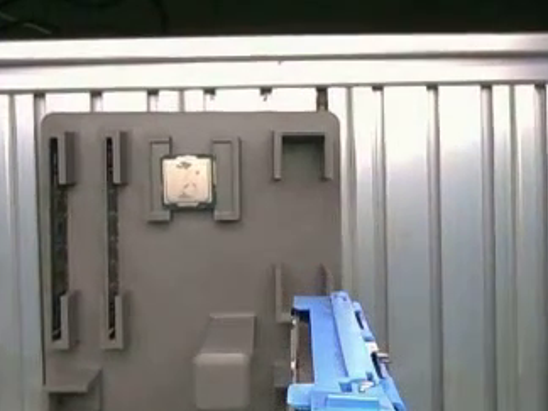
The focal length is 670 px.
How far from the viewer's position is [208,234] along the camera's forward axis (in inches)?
18.40

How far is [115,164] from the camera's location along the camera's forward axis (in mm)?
447

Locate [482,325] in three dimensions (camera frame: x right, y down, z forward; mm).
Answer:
(152, 87, 479)

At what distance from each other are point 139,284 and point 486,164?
260 millimetres

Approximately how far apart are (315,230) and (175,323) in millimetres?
117

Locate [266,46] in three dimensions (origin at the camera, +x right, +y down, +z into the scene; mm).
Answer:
(-5, -112, 471)

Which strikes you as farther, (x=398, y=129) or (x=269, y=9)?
(x=269, y=9)

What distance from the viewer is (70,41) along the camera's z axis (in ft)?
1.550

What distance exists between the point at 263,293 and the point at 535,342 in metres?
0.202

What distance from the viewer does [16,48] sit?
47.0cm

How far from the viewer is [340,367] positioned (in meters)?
0.171

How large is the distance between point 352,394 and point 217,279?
33.5 centimetres

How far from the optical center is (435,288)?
0.478m

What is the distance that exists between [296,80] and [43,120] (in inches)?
6.98

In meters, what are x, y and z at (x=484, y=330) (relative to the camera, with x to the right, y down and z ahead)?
(0.153, 0.091, 0.480)

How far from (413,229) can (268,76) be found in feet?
0.492

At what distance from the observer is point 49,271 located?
17.75 inches

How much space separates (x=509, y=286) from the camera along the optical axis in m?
0.478

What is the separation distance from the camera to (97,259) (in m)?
0.469

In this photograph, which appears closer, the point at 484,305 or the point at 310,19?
the point at 484,305
